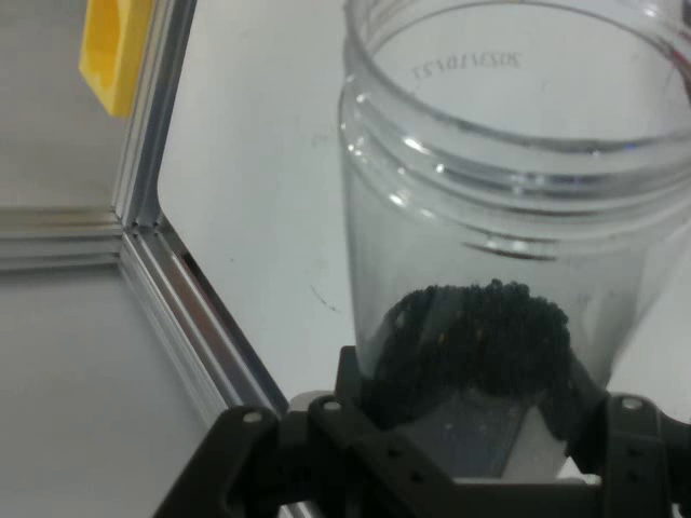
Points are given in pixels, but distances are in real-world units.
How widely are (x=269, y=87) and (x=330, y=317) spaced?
0.632 ft

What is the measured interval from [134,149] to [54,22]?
777 mm

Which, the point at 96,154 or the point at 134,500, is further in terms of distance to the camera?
the point at 96,154

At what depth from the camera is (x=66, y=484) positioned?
62.8 cm

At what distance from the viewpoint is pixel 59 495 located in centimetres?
61.6

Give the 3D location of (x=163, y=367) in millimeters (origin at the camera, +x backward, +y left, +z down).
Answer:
(-783, 217, 131)

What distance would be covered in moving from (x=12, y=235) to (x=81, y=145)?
35.3 centimetres

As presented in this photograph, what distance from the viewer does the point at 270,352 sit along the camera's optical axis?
55.0 centimetres

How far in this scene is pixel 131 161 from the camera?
0.845 metres

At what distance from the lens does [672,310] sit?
0.287 m

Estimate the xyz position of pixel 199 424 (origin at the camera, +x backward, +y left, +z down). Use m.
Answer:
(-0.730, 0.163, 0.185)

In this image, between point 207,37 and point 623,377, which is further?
point 207,37

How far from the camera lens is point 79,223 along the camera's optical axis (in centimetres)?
85.8

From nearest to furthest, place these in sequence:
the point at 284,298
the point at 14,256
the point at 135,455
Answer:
the point at 284,298 < the point at 135,455 < the point at 14,256

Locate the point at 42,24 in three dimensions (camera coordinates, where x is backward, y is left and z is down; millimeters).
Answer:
(-1386, 637, -494)

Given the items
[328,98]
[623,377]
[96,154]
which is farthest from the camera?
[96,154]

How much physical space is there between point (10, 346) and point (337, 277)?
45.5cm

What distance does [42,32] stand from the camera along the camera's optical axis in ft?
4.452

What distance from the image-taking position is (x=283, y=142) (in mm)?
513

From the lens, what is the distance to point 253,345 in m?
0.571

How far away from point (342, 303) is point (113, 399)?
15.01 inches

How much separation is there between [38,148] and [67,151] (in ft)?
0.141

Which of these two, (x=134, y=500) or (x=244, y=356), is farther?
(x=244, y=356)
